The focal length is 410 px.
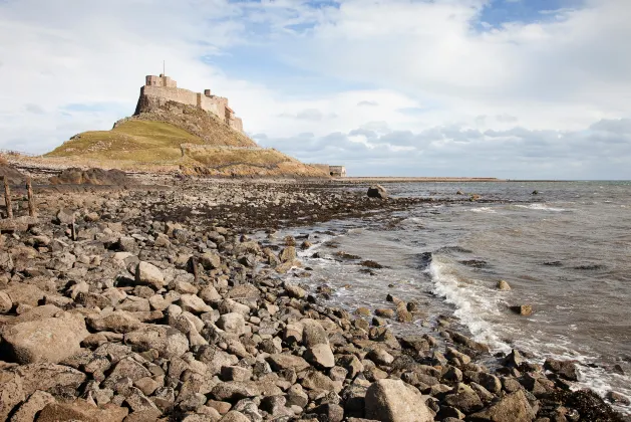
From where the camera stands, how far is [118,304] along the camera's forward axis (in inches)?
312

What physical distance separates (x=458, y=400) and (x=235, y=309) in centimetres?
486

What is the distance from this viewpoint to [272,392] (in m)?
5.99

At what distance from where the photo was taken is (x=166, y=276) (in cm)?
1055

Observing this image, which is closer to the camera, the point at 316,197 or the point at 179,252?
the point at 179,252

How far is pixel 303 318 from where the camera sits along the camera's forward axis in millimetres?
9734

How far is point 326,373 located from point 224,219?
20.8 m

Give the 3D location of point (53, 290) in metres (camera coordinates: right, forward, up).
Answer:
(-5.43, 8.50, -1.65)

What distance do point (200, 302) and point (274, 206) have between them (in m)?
28.1

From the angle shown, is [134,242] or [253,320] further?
[134,242]

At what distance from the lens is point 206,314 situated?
8.22 m

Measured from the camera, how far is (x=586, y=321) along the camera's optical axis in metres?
10.9

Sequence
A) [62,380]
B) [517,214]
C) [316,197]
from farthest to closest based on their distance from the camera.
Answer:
[316,197]
[517,214]
[62,380]

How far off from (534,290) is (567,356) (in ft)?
17.0

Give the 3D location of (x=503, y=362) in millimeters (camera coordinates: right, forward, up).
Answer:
(3870, 8453, -3114)

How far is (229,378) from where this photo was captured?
609 cm

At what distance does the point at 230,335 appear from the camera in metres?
7.43

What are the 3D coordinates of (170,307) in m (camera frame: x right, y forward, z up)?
(-2.71, 7.63, -1.80)

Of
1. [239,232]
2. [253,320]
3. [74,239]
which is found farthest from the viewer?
[239,232]

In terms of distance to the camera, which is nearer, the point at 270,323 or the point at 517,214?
the point at 270,323

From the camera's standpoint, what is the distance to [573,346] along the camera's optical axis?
9352 millimetres

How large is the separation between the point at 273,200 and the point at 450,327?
3184 centimetres

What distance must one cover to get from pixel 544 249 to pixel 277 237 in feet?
45.6
